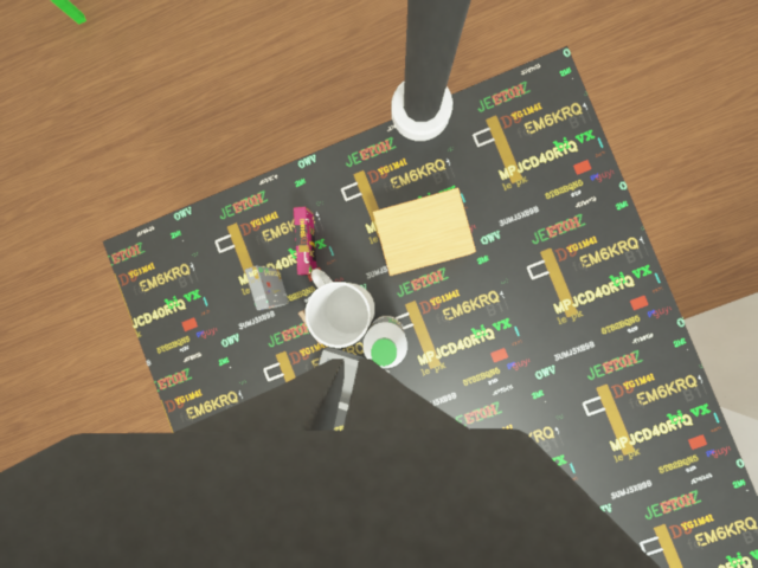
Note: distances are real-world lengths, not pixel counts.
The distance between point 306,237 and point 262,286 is 9.3cm.
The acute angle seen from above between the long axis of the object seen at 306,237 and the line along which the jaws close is 86 deg.
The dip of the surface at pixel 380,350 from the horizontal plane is 1 deg.
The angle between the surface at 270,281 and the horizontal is 90 deg.
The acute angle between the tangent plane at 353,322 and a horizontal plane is 0 deg.
